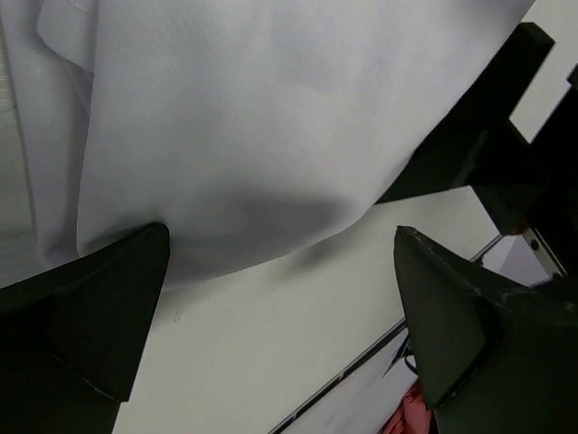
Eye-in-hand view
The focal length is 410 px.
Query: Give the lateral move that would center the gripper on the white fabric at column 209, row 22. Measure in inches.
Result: 0.7in to the left
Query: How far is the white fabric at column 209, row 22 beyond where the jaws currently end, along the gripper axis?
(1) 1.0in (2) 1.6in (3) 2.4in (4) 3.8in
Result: 1
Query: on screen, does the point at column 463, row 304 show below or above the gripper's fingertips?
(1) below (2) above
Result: 1
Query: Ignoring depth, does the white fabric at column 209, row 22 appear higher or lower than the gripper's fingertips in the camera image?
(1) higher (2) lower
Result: 1
